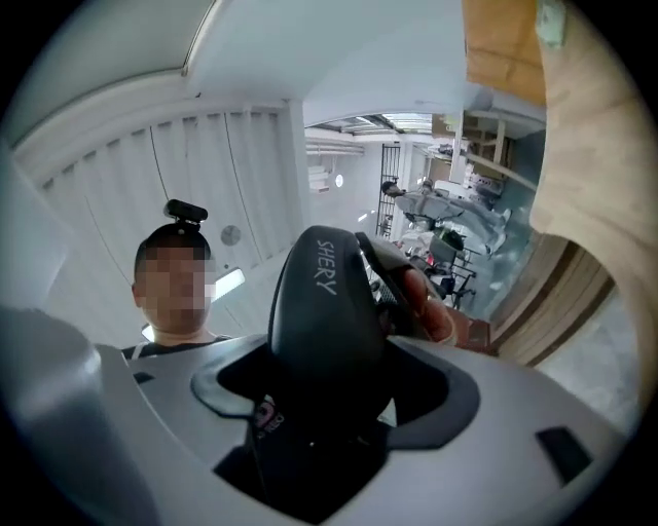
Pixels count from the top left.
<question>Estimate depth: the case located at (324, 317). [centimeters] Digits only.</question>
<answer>9.2</answer>
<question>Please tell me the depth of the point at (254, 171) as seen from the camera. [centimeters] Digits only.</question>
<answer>153.3</answer>
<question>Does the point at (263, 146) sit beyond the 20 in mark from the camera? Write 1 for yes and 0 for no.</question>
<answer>1</answer>
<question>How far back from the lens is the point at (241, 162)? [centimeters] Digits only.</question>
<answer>138.4</answer>
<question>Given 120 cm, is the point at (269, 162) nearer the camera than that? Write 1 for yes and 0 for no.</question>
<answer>0</answer>
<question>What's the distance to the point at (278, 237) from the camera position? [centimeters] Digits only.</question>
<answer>212.3</answer>
